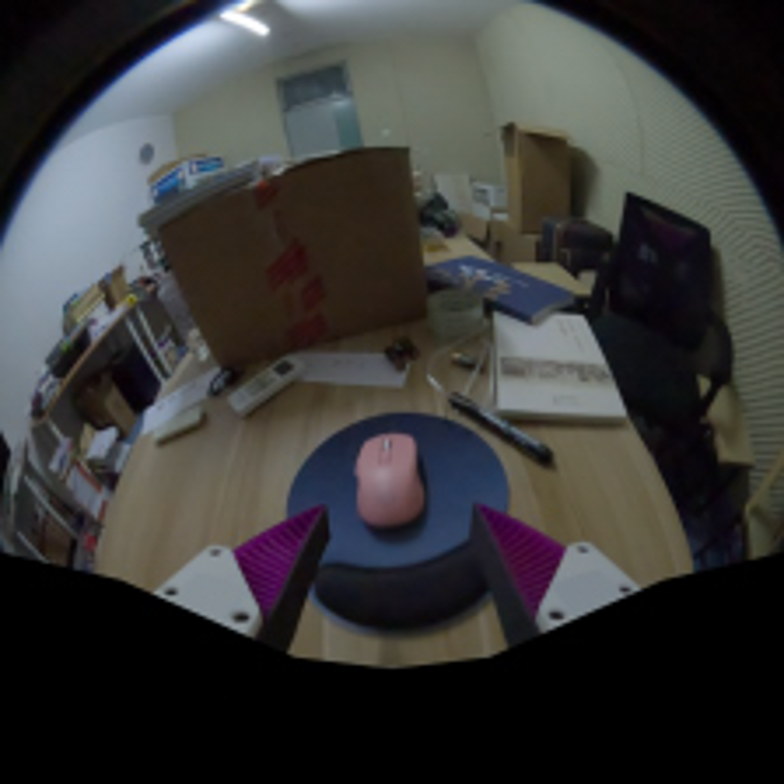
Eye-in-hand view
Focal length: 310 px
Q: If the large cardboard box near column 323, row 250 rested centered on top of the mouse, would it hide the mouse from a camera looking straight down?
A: yes
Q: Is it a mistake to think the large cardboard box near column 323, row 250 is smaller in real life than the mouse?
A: yes
